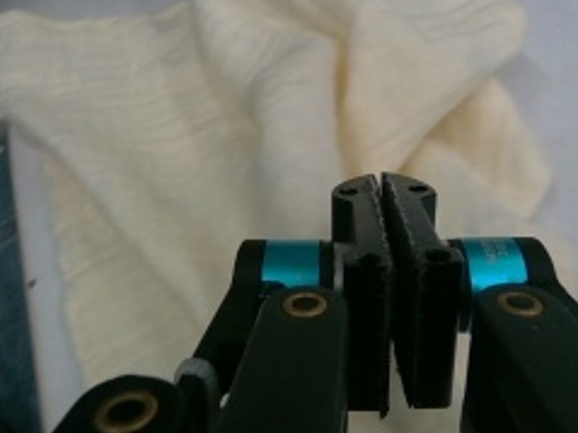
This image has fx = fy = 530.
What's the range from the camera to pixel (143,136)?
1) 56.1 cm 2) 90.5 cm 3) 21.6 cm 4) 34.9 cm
3) 21.6 cm
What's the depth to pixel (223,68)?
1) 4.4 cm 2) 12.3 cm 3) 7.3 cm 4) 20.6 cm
4) 20.6 cm
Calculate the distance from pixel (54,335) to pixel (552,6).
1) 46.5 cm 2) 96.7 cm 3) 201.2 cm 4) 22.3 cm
4) 22.3 cm
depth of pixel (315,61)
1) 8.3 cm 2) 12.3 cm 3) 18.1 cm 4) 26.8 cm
3) 18.1 cm
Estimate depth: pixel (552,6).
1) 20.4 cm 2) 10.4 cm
1) 20.4 cm
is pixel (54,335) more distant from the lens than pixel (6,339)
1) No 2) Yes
1) No
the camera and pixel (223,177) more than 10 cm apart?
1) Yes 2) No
1) Yes
